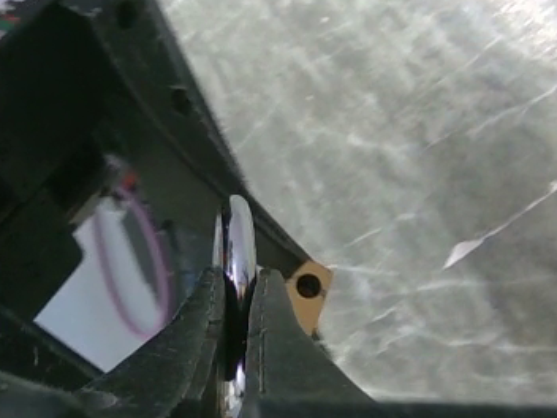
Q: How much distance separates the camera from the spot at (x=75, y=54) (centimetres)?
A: 18.0 centimetres
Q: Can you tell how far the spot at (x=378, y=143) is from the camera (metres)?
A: 0.325 metres
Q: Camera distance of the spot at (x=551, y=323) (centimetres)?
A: 26.4 centimetres
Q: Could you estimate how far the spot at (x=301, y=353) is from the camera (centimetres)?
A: 9.3 centimetres
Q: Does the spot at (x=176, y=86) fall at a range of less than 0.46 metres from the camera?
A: Yes
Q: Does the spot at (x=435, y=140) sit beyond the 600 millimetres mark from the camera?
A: No
